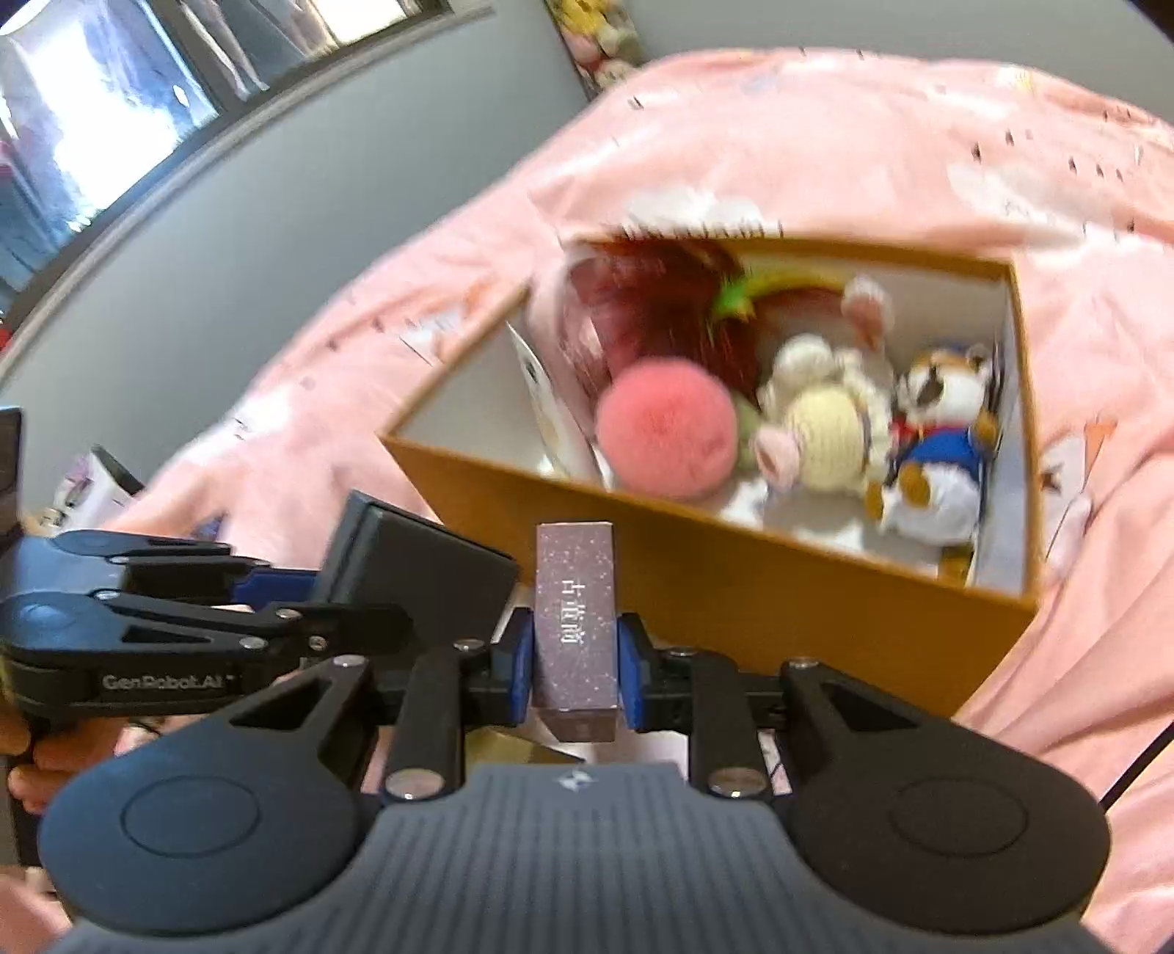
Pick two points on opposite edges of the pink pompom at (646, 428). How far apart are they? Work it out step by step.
Physical size ≈ 8.0 cm
Edges: (596, 428), (737, 428)
Apparent size = 737 − 596 = 141 px
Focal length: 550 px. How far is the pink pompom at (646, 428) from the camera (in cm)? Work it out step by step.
Distance = focal length × physical size ÷ apparent size = 550 × 8.0 ÷ 141 = 31.2 cm
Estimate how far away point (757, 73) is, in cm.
74.0
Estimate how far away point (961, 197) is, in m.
0.345
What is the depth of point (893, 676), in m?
0.184
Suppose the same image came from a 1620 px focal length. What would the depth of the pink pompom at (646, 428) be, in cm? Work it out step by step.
Distance = focal length × physical size ÷ apparent size = 1620 × 8.0 ÷ 141 = 91.9 cm
